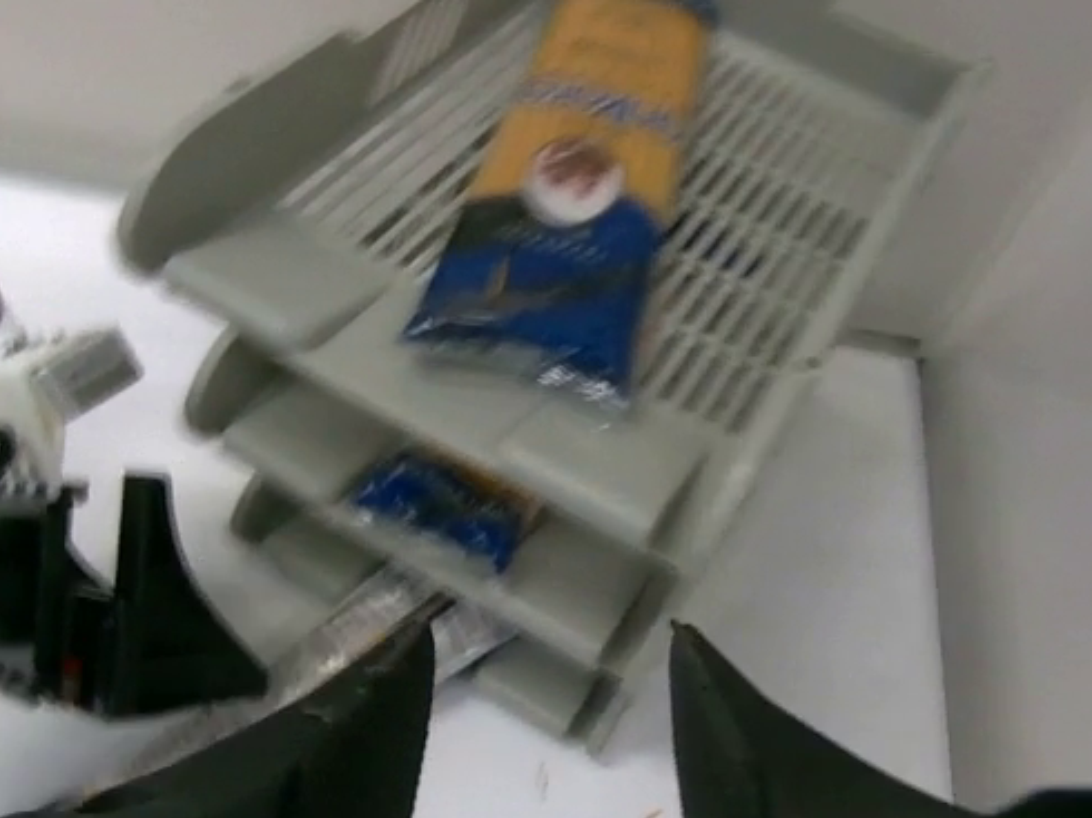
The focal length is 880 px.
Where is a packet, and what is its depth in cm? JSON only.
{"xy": [535, 290], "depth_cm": 31.3}
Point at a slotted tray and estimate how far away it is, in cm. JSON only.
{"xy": [299, 210], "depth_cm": 35.9}
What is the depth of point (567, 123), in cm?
36.8
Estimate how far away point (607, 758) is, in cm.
48.3
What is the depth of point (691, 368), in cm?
34.1
